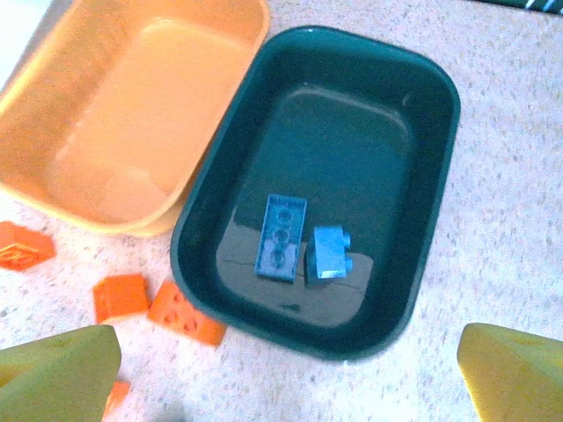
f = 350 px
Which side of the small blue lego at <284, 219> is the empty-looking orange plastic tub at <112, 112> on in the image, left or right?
Left

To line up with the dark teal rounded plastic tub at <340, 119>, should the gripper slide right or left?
Right

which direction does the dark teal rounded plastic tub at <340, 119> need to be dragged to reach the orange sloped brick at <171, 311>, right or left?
Left

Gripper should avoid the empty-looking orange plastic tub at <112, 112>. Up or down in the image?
Down

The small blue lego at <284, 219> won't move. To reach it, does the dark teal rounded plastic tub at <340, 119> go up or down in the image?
Down

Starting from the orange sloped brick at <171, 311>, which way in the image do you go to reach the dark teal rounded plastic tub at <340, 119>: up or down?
Up

